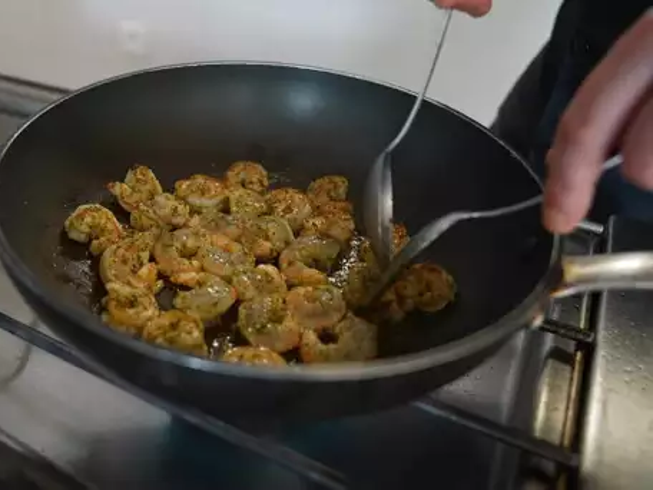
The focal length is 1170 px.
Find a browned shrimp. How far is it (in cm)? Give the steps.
Position in the image: (341, 343)
Edge pixels: (300, 348), (377, 335)
Size in the image = √((377 - 300)² + (348 - 335)²) = 78 px
True size ≈ 4.0 cm
Distance = focal length × true size / size in the image = 1170 × 4.0 / 78 = 60.0 cm
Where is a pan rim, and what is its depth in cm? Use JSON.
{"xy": [275, 374], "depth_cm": 48.2}
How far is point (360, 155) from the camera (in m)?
0.73
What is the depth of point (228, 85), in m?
0.73
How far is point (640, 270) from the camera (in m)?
0.52
